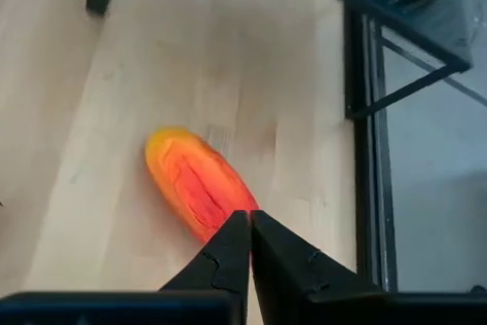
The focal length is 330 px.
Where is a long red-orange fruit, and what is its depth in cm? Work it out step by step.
Position in the image: (205, 191)
Edges: (167, 201), (223, 157)
Apparent size = sqrt((223 - 167)^2 + (201 - 157)^2) = 71 px
Physical size ≈ 5.2 cm
Depth = focal length * physical size / apparent size = 330 * 5.2 / 71 = 24.2 cm
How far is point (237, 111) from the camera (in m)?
0.330
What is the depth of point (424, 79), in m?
0.317
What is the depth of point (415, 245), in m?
1.702
